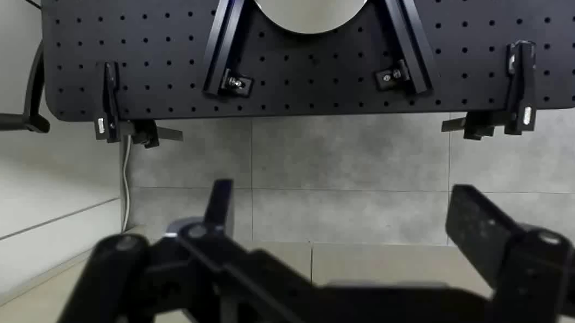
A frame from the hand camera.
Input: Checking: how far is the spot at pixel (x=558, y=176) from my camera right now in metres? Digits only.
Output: 1.227
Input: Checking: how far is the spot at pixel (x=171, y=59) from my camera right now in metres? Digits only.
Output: 0.506
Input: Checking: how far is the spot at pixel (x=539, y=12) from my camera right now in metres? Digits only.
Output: 0.465
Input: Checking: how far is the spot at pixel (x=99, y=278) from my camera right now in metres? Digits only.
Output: 0.093
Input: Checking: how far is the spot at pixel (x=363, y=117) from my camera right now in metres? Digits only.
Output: 1.253
